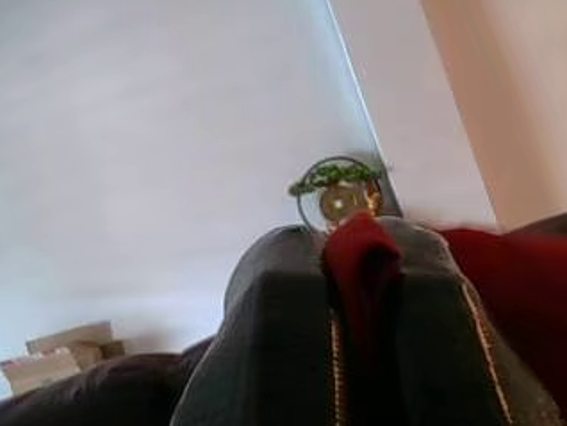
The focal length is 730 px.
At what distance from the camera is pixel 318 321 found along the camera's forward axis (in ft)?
0.216

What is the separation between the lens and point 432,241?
0.265 ft

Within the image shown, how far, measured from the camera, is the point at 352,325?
7.0cm

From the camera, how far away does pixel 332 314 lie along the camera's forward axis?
6.7cm
